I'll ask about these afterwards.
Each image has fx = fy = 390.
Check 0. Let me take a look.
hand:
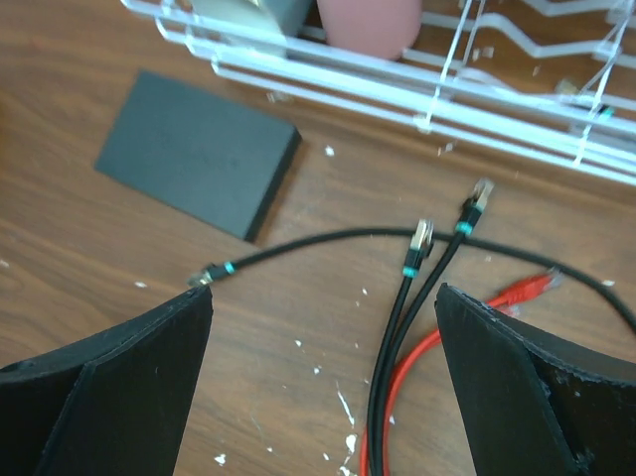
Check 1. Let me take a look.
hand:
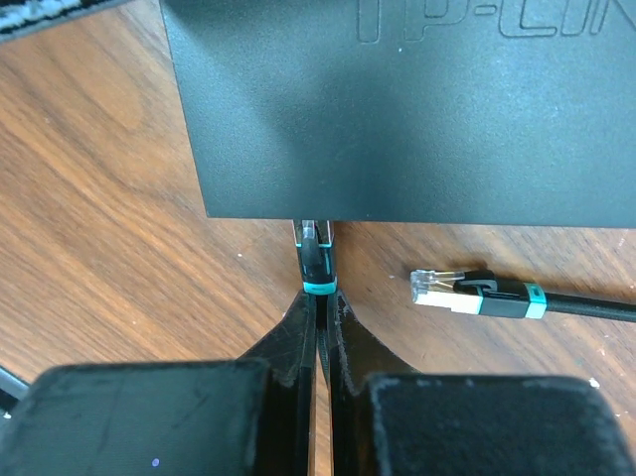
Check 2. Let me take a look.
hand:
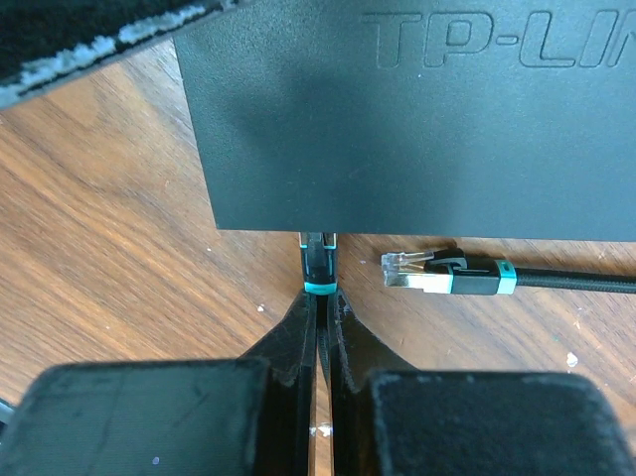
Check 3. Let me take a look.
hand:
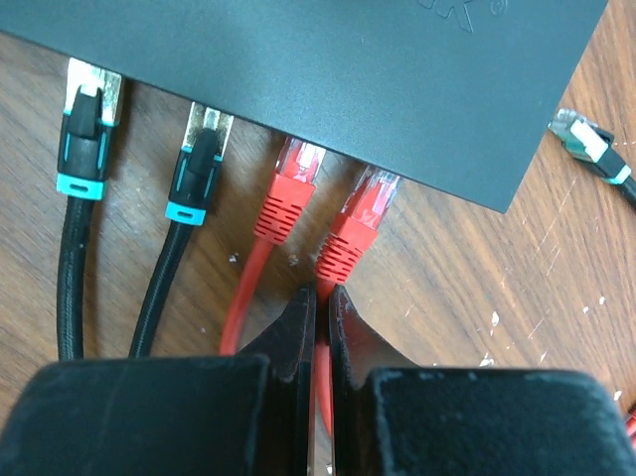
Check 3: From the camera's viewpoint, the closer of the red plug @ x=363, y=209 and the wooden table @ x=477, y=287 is the red plug.
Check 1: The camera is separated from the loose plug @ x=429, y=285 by 13.4 centimetres.
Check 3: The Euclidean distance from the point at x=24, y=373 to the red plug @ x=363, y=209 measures 12.7 centimetres.
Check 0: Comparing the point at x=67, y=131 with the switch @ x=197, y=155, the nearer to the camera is the switch @ x=197, y=155.
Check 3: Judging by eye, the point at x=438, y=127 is 10.5 centimetres from the camera.
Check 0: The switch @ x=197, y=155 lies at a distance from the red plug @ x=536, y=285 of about 27.9 centimetres.
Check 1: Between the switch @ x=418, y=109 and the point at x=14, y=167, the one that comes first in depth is the switch @ x=418, y=109.
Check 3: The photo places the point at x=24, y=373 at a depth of 13.2 centimetres.
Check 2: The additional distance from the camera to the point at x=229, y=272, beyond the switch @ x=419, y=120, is 6.2 centimetres.
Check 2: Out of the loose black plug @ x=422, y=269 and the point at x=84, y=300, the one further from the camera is the point at x=84, y=300.
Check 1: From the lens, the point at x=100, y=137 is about 13.2 centimetres away.
